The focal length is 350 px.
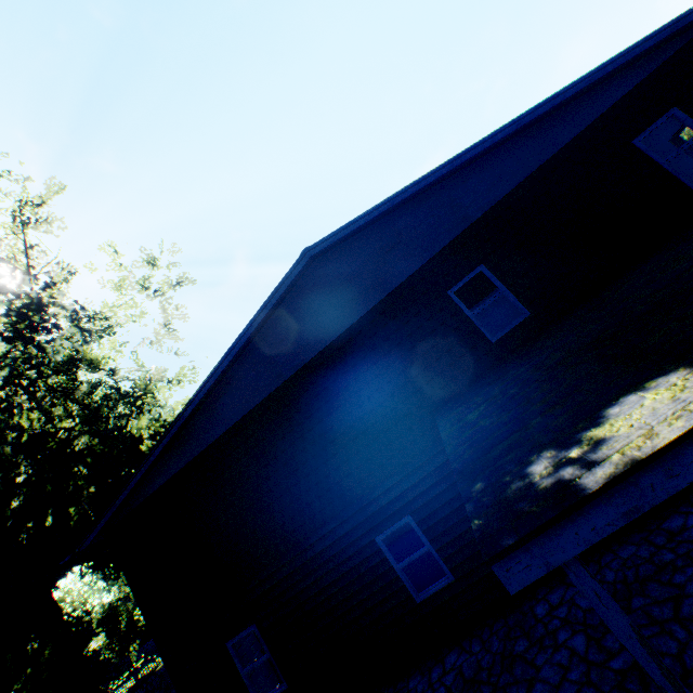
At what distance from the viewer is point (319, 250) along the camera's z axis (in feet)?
29.1

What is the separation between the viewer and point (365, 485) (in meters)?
8.41

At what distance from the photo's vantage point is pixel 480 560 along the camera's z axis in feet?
24.7

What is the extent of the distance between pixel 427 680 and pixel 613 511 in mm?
6848

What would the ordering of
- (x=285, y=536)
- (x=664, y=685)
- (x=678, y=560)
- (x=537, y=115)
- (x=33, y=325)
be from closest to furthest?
(x=664, y=685), (x=678, y=560), (x=537, y=115), (x=285, y=536), (x=33, y=325)

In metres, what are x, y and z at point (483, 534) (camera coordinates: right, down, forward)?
(1.29, 1.77, 3.27)

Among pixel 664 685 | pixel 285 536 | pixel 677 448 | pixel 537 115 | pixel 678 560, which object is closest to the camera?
pixel 677 448

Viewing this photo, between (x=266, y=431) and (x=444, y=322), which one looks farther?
(x=266, y=431)

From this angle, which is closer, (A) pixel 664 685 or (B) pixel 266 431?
(A) pixel 664 685

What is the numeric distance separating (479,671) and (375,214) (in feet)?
31.4

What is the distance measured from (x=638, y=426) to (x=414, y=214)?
707 cm

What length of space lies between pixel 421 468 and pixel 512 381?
3.10m

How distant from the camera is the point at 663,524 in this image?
644 cm

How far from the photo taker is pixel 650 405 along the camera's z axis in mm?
3188

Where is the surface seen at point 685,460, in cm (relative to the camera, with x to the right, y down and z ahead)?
(267, 90, 272)

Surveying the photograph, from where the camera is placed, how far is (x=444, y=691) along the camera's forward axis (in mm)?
6434

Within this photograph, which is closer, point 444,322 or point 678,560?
point 678,560

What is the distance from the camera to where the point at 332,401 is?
8.88 meters

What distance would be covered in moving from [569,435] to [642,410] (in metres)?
0.70

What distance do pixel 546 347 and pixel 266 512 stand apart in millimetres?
7730

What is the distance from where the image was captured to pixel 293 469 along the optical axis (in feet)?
29.5

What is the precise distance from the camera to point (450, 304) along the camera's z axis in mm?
8297

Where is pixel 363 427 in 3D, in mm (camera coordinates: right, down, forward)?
(416, 1999, 8586)
